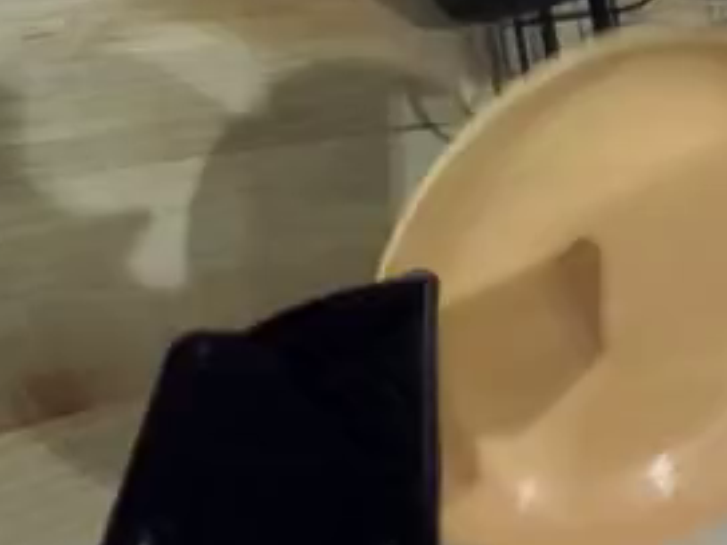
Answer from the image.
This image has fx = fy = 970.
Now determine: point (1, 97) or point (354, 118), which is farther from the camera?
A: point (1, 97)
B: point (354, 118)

B

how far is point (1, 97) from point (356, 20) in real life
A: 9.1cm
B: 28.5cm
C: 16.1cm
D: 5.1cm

C

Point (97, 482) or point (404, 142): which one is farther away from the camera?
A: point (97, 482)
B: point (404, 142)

B

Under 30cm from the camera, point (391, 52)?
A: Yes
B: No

B

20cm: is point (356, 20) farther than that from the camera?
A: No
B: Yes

B

